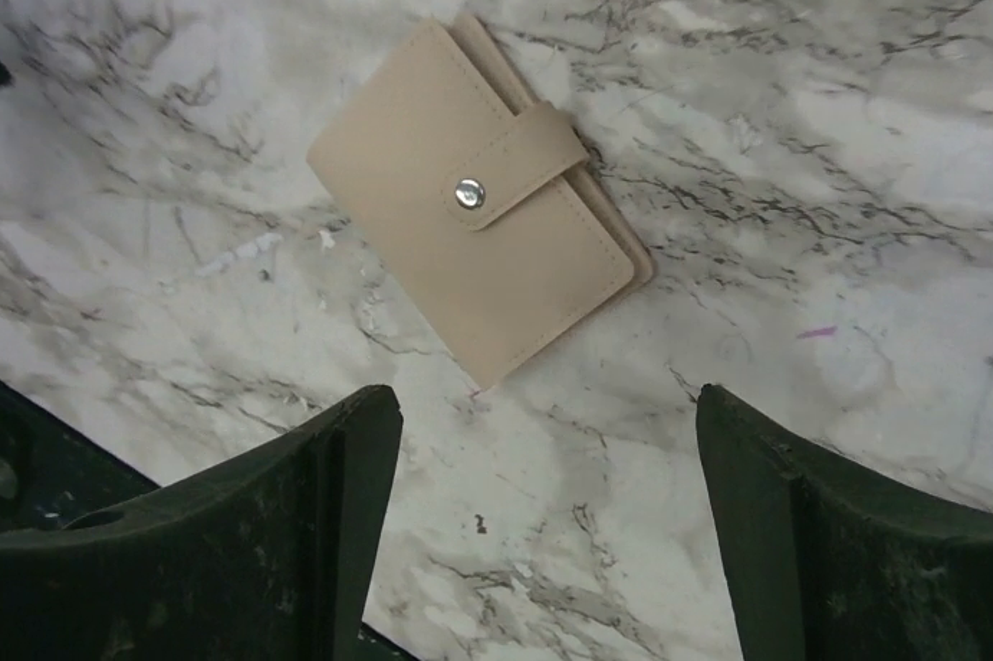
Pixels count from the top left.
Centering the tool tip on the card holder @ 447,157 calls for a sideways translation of 0.03 metres left.
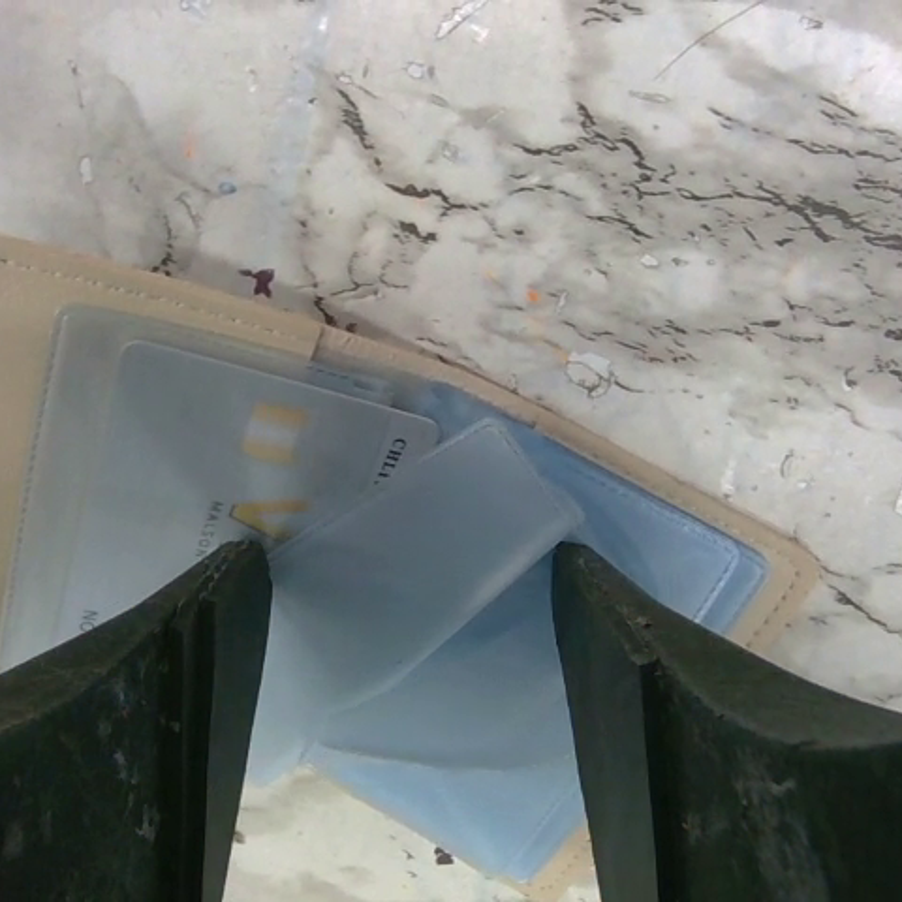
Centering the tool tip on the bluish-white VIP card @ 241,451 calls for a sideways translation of 0.03 metres left.
